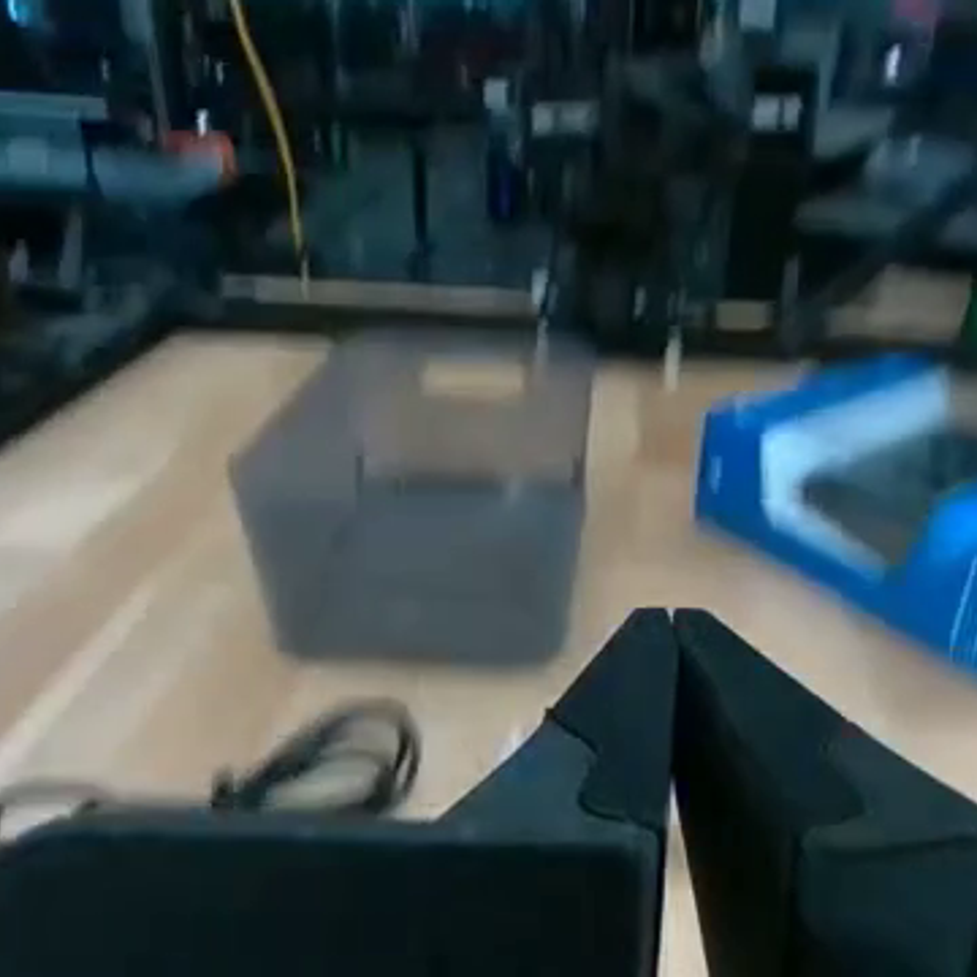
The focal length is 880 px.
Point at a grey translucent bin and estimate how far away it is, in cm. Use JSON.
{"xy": [359, 500], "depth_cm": 33.7}
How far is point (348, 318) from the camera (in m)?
0.755
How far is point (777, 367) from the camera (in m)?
0.747
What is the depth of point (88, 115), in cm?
186.5
